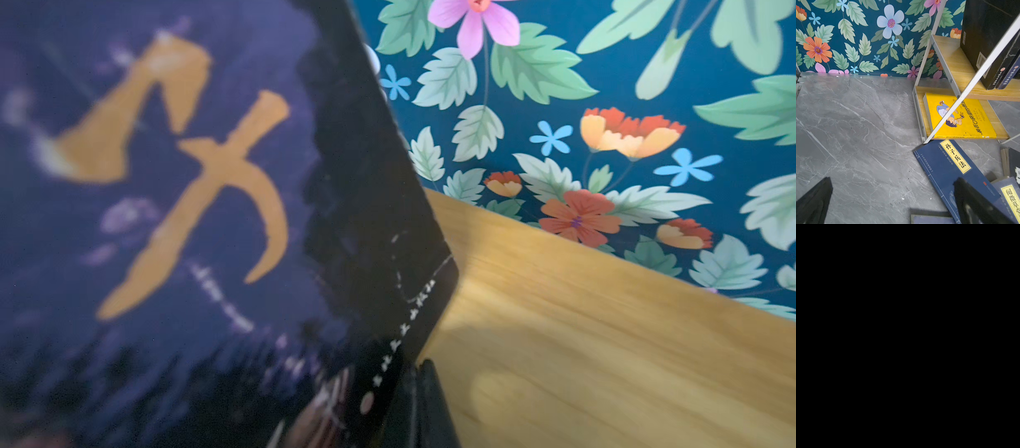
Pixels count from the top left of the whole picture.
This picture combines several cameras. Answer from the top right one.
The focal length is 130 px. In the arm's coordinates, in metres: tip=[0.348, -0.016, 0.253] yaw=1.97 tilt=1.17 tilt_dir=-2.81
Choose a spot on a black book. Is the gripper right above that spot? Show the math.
Black book: at (981, 34)
Where the gripper would land: (878, 209)
Offset right in the image ≈ 0.150 m
Offset up in the image ≈ 0.220 m
Image right, in the arm's axes = (cos(yaw), sin(yaw)) = (cos(1.97), sin(1.97)) = (-0.389, 0.921)
Image up, in the arm's axes = (-sin(yaw), cos(yaw)) = (-0.921, -0.389)
Move = offset right * image right + offset up * image up = 0.150 * (-0.389, 0.921) + 0.220 * (-0.921, -0.389) = (-0.261, 0.053) m
New position = tip + move = (0.348, -0.016) + (-0.261, 0.053) = (0.087, 0.037) m
Length of the move = sqrt((-0.261)^2 + 0.053^2) = 0.266 m
Lined up (within 0.02 m)? 0.266 >= 0.02, so no
